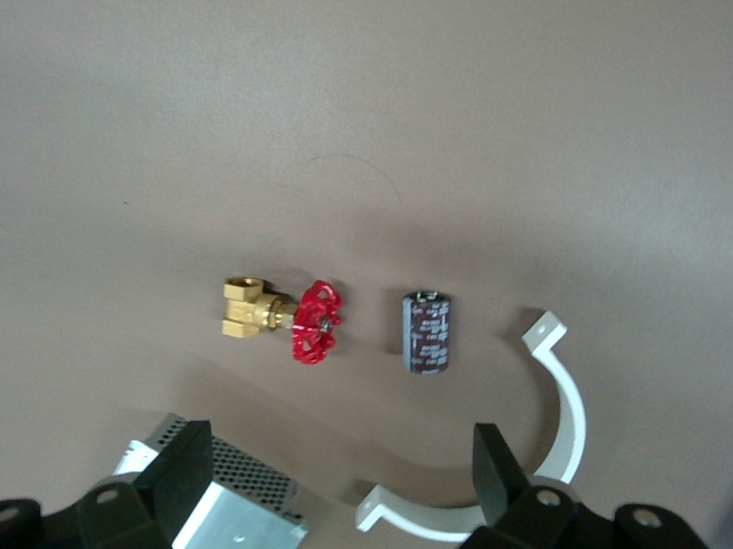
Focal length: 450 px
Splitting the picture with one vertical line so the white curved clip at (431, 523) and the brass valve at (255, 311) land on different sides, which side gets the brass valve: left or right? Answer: left
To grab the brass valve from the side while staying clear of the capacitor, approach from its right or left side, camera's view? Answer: left
